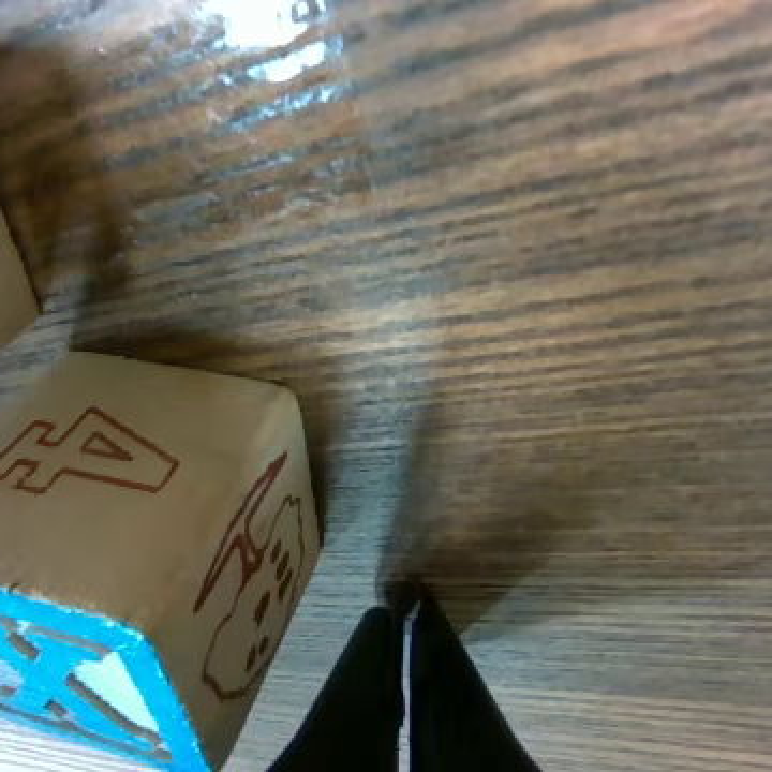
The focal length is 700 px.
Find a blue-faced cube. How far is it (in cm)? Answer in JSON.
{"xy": [91, 558], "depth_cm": 5.7}
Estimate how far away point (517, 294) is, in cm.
6.0
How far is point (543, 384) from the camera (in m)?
0.066
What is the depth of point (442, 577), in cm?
8.8
